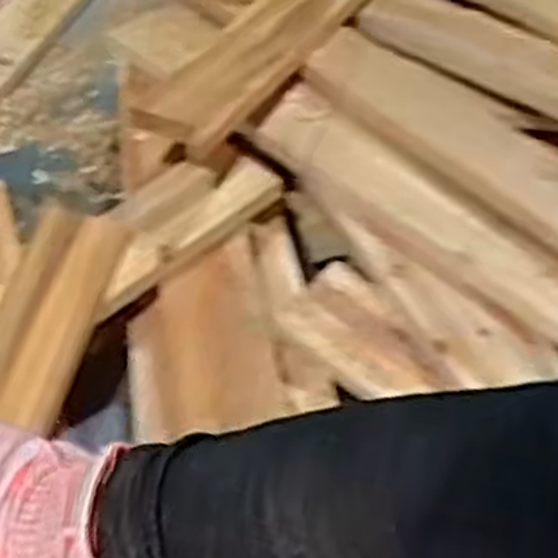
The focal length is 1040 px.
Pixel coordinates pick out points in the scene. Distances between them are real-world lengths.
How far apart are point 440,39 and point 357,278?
22.6 cm

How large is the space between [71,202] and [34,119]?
11.6cm

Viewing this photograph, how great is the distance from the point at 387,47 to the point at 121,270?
27.4 centimetres

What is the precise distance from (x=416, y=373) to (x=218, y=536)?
0.224 metres

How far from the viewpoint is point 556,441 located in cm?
32.5

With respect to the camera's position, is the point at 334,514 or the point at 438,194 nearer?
the point at 334,514

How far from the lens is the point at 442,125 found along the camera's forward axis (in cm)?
69.3

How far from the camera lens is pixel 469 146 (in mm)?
675

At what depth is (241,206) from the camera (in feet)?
2.142

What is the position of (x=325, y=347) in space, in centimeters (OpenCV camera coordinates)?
(2.6, 4.0, 61.6)

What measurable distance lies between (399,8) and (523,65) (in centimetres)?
11.4

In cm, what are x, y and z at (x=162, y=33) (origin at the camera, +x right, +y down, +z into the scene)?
(-8.6, -18.2, 75.9)

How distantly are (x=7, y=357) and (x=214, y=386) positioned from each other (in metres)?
0.123

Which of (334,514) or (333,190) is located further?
(333,190)

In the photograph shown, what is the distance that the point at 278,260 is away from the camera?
66.1 cm

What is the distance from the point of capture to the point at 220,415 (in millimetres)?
608

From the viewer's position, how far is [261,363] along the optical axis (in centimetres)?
61.9

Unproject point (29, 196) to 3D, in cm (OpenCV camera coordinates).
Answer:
(-19.1, -6.3, 78.0)

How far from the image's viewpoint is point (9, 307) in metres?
0.618

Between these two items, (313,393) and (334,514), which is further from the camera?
(313,393)

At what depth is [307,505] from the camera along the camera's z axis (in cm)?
38.2
